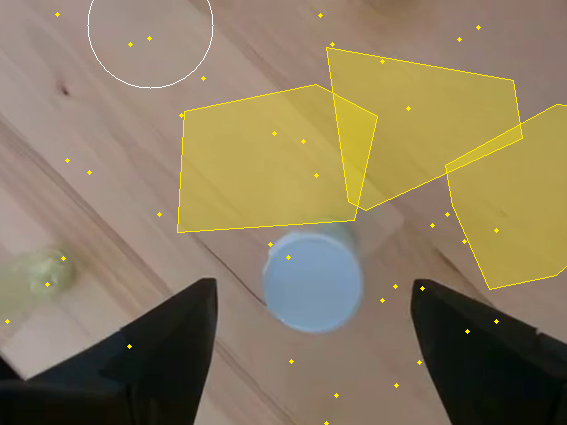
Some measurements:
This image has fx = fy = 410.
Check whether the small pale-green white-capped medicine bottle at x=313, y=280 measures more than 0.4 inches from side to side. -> yes
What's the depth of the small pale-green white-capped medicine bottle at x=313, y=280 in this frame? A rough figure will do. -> 4 inches
